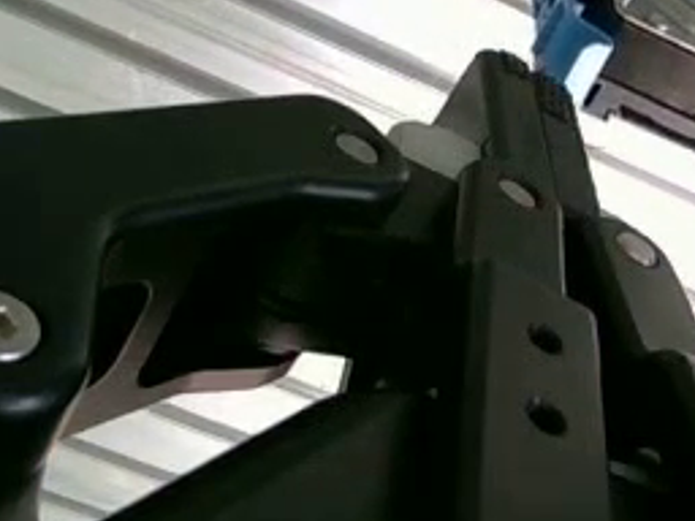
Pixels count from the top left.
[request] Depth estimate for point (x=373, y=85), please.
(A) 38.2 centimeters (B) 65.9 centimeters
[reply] (A)
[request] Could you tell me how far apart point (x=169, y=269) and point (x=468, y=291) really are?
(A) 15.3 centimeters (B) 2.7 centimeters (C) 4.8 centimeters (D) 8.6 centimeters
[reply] (B)
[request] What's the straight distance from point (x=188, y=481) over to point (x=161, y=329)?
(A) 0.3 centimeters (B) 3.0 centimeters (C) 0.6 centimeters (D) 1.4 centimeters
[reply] (B)
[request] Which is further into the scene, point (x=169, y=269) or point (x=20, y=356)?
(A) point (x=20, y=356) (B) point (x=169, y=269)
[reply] (B)
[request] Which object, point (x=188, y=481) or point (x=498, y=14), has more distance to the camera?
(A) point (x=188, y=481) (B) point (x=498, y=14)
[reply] (B)
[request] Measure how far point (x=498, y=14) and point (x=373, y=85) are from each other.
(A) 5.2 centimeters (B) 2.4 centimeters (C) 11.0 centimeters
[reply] (A)
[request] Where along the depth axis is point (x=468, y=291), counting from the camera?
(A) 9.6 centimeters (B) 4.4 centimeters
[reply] (A)
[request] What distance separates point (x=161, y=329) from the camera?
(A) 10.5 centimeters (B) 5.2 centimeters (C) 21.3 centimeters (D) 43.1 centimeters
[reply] (A)
